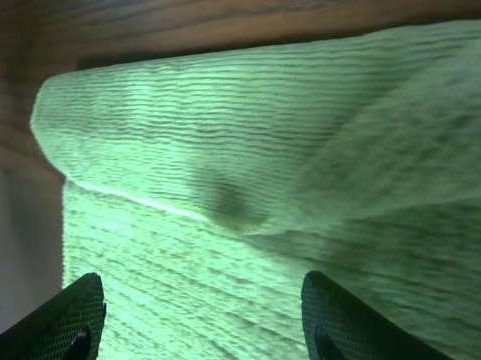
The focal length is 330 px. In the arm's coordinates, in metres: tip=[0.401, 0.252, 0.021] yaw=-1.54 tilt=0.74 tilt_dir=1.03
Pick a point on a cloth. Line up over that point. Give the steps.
Cloth: at (269, 163)
Going straight down, the gripper lands at: (248, 270)
Error right in the image ≈ 0.009 m
Error up in the image ≈ 0.040 m
Image right, in the arm's axes = (cos(yaw), sin(yaw)) = (cos(-1.54), sin(-1.54)) = (0.031, -1.000)
Image up, in the arm's axes = (-sin(yaw), cos(yaw)) = (1.000, 0.031)
Move = error right × image right + error up × image up = 0.009 × (0.031, -1.000) + 0.040 × (1.000, 0.031) = (0.040, -0.008) m
Goal = tip + move = (0.401, 0.252) + (0.040, -0.008) = (0.441, 0.244) m
Length of the move = √(0.040² + (-0.008)²) = 0.041 m
Lined up to begin with (within 0.02 m)? 0.041 ≥ 0.02, so no
